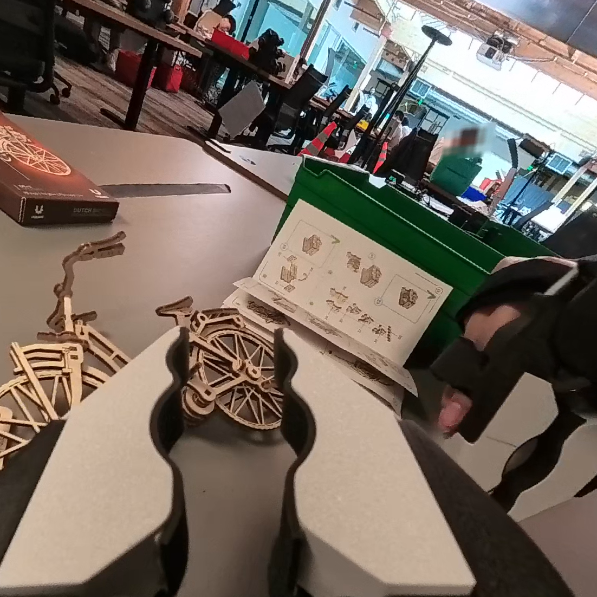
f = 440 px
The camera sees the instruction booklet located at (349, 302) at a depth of 423 millimetres.
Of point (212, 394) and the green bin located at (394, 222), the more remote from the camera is the green bin located at (394, 222).
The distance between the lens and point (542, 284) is 236 millimetres.
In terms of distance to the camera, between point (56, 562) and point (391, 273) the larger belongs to point (391, 273).
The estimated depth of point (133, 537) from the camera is 60 millimetres.
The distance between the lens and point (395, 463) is 83 millimetres.
